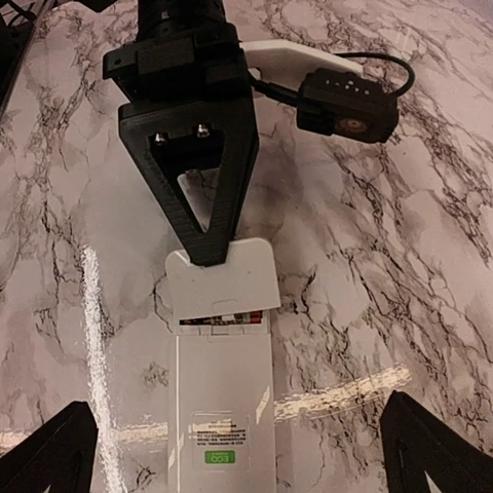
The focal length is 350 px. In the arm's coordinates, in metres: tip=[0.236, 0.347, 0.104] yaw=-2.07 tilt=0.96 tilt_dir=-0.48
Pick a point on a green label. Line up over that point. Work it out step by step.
Green label: at (218, 457)
Going straight down, the gripper lands at: (241, 421)
Offset right in the image: about -0.011 m
Offset up in the image: about -0.019 m
Image right, in the arm's axes = (cos(yaw), sin(yaw)) = (cos(-2.07), sin(-2.07)) = (-0.479, -0.878)
Image up, in the arm's axes = (-sin(yaw), cos(yaw)) = (0.878, -0.479)
Move = offset right * image right + offset up * image up = -0.011 * (-0.479, -0.878) + (-0.019) * (0.878, -0.479) = (-0.011, 0.019) m
Target = tip + move = (0.236, 0.347) + (-0.011, 0.019) = (0.225, 0.366) m
Length of the move = sqrt((-0.011)^2 + 0.019^2) = 0.022 m
Already lined up (within 0.02 m)? 0.022 >= 0.02, so no
